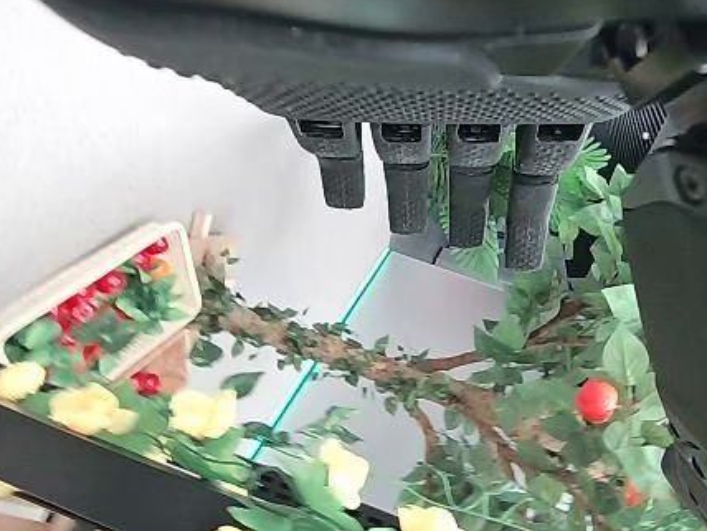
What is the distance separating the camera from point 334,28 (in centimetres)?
5.4

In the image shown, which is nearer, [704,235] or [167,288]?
[704,235]

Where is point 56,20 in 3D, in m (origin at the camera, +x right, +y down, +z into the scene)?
(-0.485, -0.406, 0.922)

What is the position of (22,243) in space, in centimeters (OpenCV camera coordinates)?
(-59.1, -3.8, 100.9)

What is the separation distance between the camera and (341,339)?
1.302m

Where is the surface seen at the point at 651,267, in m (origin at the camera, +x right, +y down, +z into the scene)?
(0.049, 0.000, 0.076)

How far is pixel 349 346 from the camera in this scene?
1295 millimetres

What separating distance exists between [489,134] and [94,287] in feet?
3.746

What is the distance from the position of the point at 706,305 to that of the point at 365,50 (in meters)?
0.059

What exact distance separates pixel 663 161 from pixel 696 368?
35 mm

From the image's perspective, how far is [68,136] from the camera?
1.019 meters

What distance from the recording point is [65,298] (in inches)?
41.82

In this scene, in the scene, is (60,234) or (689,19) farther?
(60,234)

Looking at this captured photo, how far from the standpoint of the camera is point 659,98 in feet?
0.193

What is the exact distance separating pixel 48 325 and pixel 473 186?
108.8 cm

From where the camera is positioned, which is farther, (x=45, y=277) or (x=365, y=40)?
(x=45, y=277)

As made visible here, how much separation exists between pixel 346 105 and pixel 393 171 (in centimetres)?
7.3

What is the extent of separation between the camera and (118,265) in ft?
3.760

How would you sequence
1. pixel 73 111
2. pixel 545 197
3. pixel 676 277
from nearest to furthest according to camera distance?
1. pixel 676 277
2. pixel 545 197
3. pixel 73 111

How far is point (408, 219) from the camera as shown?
164 millimetres

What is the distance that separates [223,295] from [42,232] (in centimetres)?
44.1

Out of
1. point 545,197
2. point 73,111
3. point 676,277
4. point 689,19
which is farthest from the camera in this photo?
point 73,111

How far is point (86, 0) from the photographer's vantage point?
0.057m
